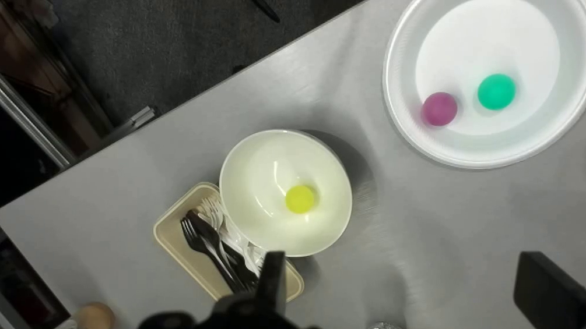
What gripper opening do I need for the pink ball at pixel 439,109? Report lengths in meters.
0.040 m.
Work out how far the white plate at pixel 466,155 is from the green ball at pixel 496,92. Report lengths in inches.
3.3 in.
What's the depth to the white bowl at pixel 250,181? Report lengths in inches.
23.4 in.
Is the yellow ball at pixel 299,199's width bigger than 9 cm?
No.
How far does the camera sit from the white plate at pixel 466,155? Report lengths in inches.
20.8 in.
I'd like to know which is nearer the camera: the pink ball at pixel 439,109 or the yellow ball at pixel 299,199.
The pink ball.
